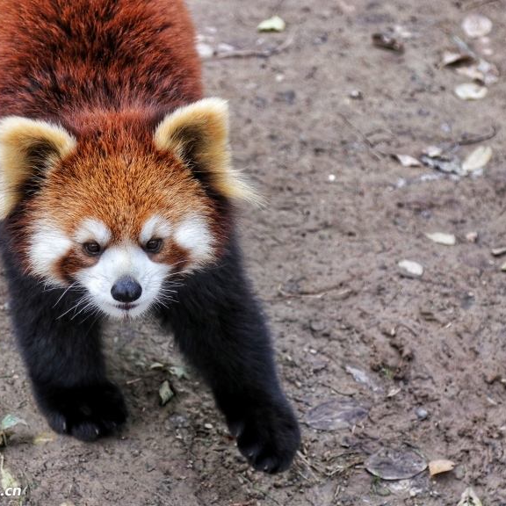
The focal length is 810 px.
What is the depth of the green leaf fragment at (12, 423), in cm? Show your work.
Edge pixels: (1, 428), (27, 423)
True span: about 10.1 cm
Span in the image = sqrt((27 - 1)^2 + (428 - 423)^2) = 26 px
Distance from the camera = focal length * true span / span in the image = 810 * 10.1 / 26 = 314.7 cm
